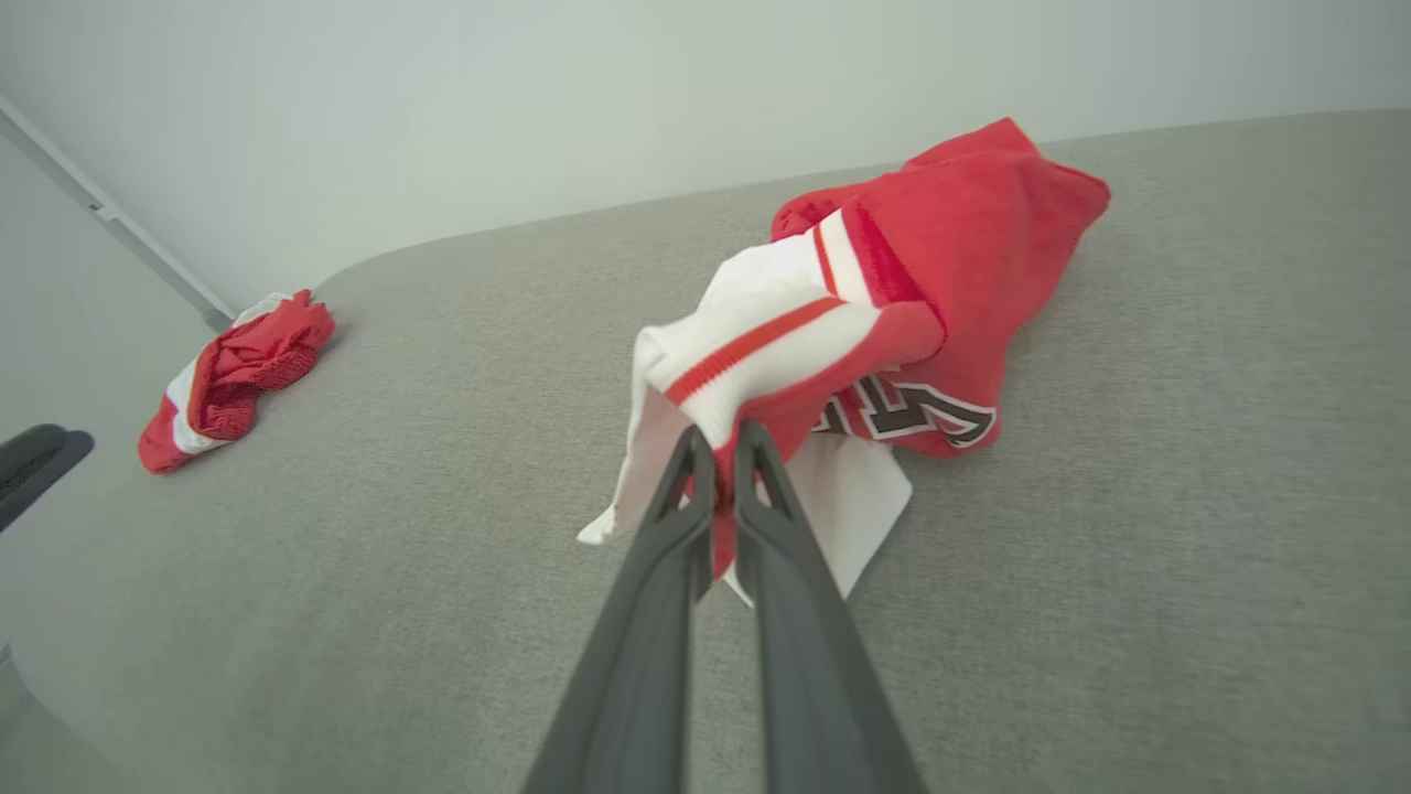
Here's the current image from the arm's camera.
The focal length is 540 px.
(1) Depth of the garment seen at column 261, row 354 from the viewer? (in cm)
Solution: Its depth is about 40.6 cm.
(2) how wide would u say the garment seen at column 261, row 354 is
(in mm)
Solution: The garment seen at column 261, row 354: about 56 mm.
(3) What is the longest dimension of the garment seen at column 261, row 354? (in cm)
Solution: Looks like 17.2 cm.
